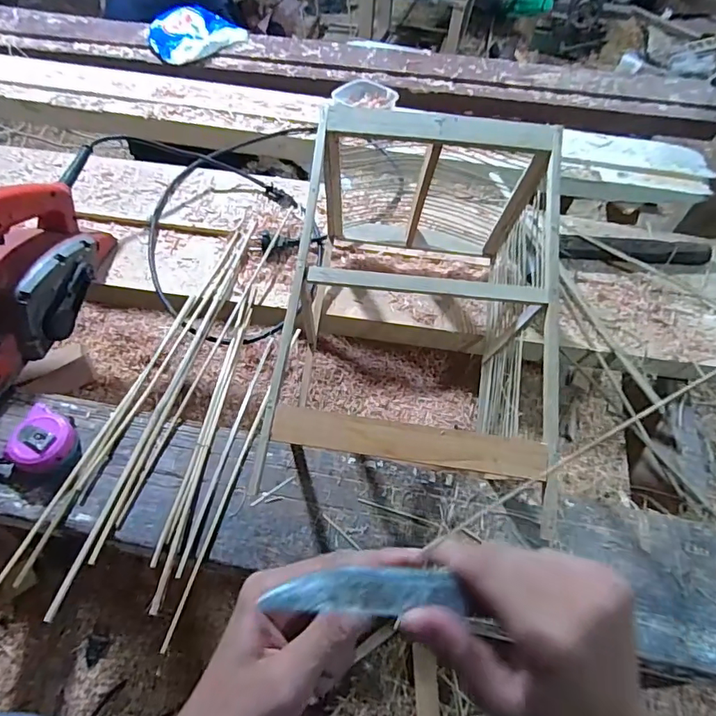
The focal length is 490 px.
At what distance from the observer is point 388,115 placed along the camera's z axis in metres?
0.44

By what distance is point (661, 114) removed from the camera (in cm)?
90.9

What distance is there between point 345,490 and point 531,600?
0.872 ft

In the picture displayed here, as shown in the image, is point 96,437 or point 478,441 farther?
point 96,437

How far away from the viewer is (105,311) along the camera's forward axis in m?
1.06

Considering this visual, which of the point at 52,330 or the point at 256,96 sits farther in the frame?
the point at 256,96

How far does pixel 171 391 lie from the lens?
0.53 metres

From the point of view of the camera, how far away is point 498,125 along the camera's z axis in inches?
17.51

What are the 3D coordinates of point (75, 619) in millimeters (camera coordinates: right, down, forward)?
(-490, 452, 843)

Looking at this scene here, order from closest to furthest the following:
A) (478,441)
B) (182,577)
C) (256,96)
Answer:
(478,441)
(182,577)
(256,96)

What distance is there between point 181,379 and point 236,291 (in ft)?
0.49

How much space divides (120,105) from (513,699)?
99.5 cm

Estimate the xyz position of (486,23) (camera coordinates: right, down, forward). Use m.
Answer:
(0.585, -1.533, 2.224)

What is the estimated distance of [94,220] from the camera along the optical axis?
685 millimetres

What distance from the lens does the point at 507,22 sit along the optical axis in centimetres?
220.6

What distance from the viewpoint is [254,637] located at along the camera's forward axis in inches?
9.42

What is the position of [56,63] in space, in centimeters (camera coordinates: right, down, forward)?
(-60.0, -58.5, 92.3)

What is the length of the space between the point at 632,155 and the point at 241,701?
0.93 m

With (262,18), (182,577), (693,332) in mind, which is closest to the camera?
(182,577)

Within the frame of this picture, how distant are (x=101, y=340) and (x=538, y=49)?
213.9cm

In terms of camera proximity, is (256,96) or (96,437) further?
(256,96)

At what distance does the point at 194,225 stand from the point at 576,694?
665mm

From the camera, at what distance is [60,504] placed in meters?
0.45
